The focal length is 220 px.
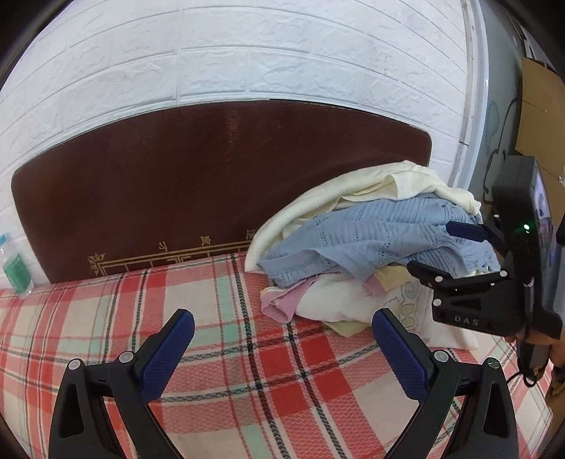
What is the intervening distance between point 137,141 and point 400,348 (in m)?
0.303

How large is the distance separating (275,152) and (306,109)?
0.227ft

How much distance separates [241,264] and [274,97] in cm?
23.7

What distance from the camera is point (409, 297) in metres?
0.188

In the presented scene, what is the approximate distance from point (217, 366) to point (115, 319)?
170mm

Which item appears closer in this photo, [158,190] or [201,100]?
[201,100]

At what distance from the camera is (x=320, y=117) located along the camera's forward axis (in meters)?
0.240

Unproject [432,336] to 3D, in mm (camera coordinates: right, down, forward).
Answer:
(168, 101, 187)

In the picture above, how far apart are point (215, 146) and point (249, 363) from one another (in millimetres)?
249

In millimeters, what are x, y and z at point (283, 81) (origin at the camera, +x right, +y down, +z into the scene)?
(1, -207, 217)

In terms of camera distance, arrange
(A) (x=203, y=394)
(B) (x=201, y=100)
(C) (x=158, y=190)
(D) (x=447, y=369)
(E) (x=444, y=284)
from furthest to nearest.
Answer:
(C) (x=158, y=190), (B) (x=201, y=100), (A) (x=203, y=394), (E) (x=444, y=284), (D) (x=447, y=369)

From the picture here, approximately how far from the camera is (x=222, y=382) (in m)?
0.188

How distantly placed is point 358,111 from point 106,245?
1.364ft

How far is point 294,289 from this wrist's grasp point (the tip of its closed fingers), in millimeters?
108

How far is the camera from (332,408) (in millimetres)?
170

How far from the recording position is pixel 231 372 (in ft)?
0.647

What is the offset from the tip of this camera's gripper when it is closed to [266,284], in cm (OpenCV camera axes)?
(-2.1, 1.6, 15.9)

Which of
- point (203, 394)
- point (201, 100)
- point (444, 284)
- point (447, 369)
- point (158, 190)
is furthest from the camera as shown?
point (158, 190)

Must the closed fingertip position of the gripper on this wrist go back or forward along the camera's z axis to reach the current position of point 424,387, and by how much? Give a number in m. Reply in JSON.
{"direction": "back", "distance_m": 0.081}

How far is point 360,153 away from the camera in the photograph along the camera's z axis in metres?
0.281

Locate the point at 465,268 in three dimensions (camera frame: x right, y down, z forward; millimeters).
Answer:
(217, 26, 190)

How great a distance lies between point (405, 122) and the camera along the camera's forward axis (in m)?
0.289

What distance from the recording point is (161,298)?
266 millimetres

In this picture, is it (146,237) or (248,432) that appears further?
(146,237)

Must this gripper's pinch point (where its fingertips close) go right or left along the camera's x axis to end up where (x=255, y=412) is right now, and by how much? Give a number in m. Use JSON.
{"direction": "left", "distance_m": 0.026}

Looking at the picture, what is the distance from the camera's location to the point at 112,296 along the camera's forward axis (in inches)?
10.24

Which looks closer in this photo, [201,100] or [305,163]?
[201,100]
